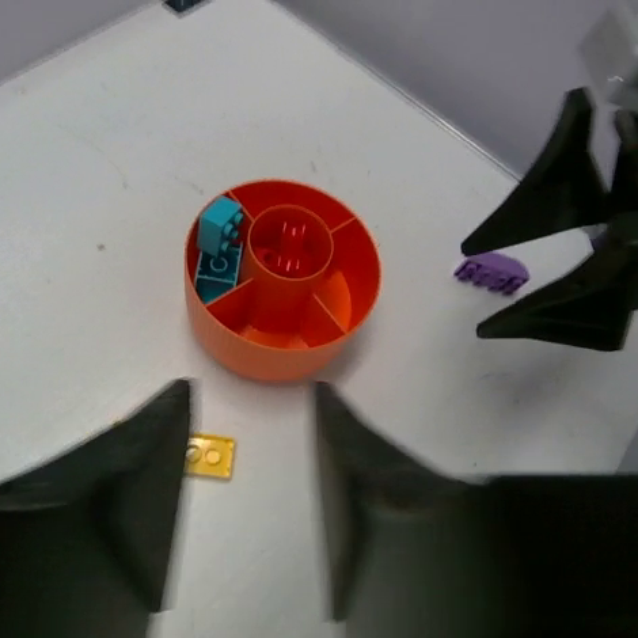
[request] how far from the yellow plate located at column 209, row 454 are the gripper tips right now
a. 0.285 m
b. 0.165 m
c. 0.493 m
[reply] a. 0.285 m
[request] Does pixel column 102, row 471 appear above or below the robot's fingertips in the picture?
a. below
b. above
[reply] a. below
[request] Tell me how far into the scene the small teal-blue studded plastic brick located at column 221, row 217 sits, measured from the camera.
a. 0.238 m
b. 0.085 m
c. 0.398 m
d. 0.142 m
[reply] c. 0.398 m
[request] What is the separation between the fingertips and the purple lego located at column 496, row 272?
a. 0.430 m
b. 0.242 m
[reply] a. 0.430 m
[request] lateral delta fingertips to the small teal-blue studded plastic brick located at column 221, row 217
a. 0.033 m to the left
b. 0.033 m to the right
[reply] a. 0.033 m to the left
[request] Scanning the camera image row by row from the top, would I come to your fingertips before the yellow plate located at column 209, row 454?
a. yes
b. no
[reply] a. yes
